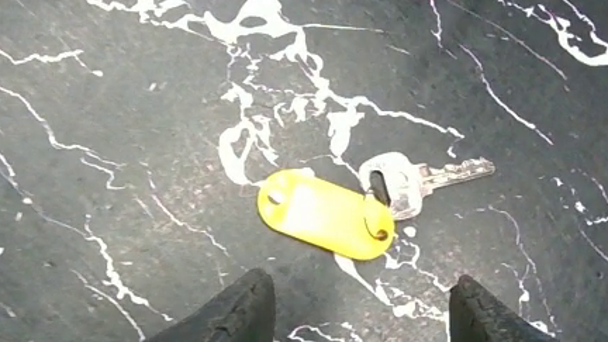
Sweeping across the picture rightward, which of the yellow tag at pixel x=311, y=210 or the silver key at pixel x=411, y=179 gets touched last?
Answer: The silver key
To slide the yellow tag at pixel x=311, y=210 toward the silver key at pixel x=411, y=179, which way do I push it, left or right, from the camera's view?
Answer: Right
